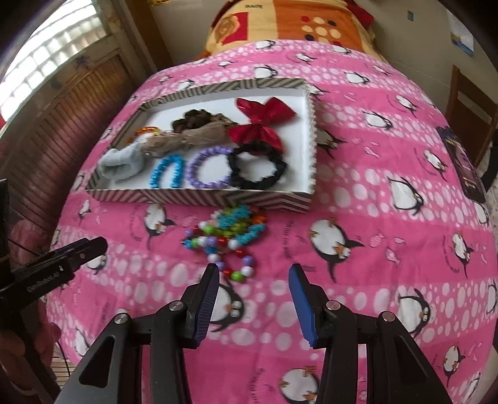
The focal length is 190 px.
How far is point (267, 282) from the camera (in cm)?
16.0
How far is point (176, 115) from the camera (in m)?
0.301
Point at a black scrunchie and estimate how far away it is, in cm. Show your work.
Position in the image: (256, 146)
Edges: (230, 168), (285, 162)
Apparent size = sqrt((285 - 230)^2 + (168 - 162)^2) = 55 px
Actual size ≈ 5.8 cm
Depth = focal length * actual size / apparent size = 190 * 5.8 / 55 = 20.0 cm
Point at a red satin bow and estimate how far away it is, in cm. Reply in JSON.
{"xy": [274, 111], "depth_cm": 22.8}
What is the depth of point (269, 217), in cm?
18.5
